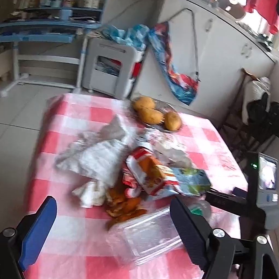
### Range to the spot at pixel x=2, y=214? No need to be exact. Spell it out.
forty-five centimetres

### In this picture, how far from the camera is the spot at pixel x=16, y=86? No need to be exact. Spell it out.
one hundred ten centimetres

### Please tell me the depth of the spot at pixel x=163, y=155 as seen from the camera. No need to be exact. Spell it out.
thirty centimetres

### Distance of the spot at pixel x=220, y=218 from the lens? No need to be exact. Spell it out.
twenty-eight centimetres

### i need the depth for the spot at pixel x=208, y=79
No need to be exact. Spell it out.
one hundred twenty-seven centimetres

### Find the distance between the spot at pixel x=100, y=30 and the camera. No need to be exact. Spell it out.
one hundred six centimetres

